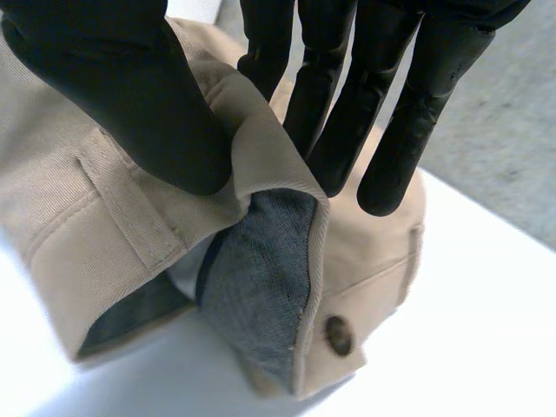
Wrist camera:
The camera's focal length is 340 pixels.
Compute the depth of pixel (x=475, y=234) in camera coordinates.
52.9 centimetres
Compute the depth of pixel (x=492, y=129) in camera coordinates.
60.9 centimetres
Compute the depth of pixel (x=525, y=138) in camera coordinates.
58.5 centimetres
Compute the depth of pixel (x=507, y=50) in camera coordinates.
57.5 centimetres
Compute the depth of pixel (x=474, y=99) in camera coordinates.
61.5 centimetres
